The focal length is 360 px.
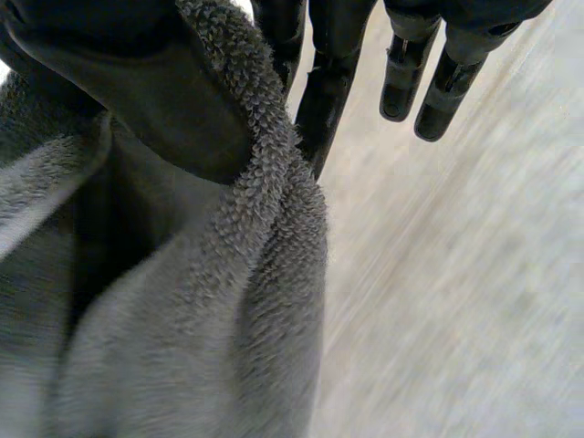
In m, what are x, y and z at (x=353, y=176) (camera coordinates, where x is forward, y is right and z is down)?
(0.700, 0.126, -0.077)

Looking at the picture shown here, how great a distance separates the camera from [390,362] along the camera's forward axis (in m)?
0.578

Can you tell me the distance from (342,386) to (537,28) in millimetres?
691

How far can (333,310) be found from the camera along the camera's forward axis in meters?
0.646

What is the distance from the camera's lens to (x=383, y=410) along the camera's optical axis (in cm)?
56.3

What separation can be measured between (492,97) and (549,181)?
17.5 centimetres

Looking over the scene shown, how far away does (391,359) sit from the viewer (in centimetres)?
57.8

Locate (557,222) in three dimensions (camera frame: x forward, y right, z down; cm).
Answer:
(52.4, 39.5, 0.9)

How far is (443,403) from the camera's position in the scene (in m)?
0.529

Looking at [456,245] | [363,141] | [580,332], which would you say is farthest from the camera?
[363,141]

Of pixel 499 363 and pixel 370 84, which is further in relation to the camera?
pixel 370 84

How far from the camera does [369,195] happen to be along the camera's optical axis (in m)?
0.674

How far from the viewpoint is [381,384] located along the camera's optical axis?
575mm

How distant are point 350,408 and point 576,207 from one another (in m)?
0.461

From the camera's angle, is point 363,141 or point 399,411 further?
point 363,141

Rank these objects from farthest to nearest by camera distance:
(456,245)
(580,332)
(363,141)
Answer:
1. (363,141)
2. (456,245)
3. (580,332)

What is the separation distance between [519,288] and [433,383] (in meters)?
0.191

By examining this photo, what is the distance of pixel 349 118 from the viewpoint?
29.09 inches

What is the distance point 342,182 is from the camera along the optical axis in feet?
2.320

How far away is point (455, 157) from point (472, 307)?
0.253m

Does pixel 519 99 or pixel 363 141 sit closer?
pixel 519 99

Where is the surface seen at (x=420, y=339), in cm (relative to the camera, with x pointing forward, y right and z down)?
(56.7, 20.8, 19.6)

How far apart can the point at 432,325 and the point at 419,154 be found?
297mm
